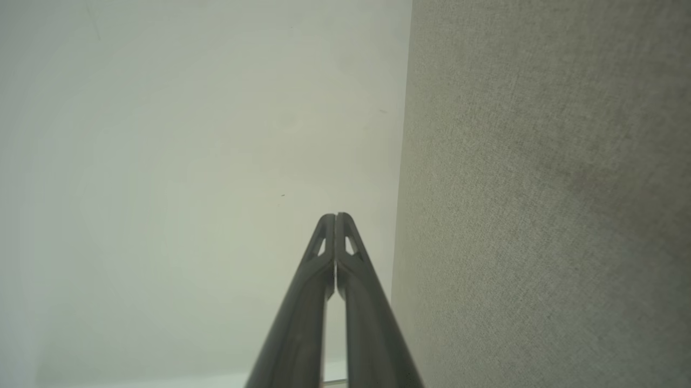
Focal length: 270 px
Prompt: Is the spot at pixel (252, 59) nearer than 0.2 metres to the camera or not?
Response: no

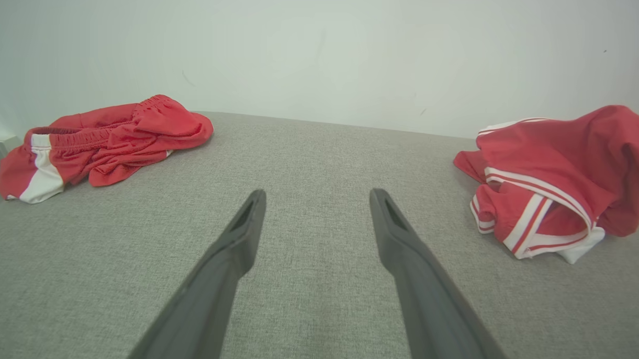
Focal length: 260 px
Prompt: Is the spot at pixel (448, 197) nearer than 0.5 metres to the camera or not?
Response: yes

